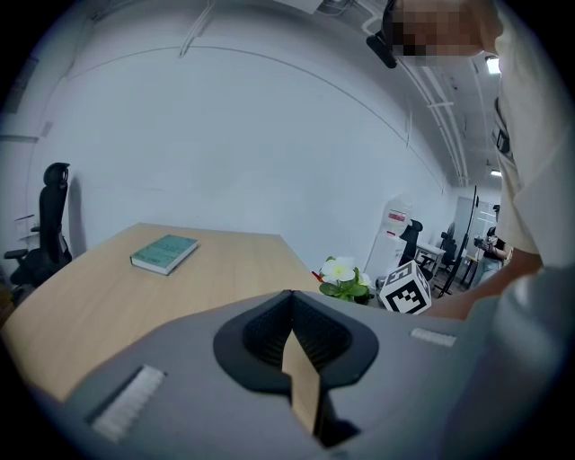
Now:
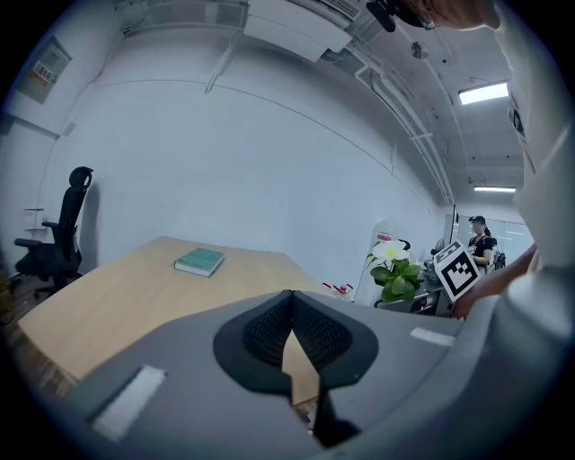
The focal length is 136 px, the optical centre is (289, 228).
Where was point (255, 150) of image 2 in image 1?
[238, 110]
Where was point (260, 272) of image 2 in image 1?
[237, 264]
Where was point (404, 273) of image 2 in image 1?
moved
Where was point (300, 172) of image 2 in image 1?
[297, 135]
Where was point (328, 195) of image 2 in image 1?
[332, 164]
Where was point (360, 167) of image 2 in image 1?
[372, 132]
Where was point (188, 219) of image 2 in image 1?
[164, 201]
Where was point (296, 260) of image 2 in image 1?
[294, 243]
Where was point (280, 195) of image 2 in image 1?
[272, 163]
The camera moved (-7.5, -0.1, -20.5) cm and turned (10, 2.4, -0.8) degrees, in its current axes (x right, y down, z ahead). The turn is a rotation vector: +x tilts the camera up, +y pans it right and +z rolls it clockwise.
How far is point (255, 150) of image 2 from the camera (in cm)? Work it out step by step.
Same point in image 1: (238, 110)
Lens distortion: too large to triangulate
Depth ≈ 99.4 cm
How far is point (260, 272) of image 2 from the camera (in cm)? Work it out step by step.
Same point in image 1: (237, 264)
Lens distortion: small
With the camera's turn undone = (237, 264) rotated by (-10, -2.4, 0.8) degrees = (226, 291)
Shift in x = 226 − 260 = -34 px
Pixels from centre = 226 − 289 = -63 px
Depth = (focal length × move right − pixels from centre × move ahead) / shift = (136 × (-7.5) − (-63) × (-20.5)) / (-34) = (-1020 − 1291.5) / (-34) = -2311.5 / (-34) = 68.0 cm
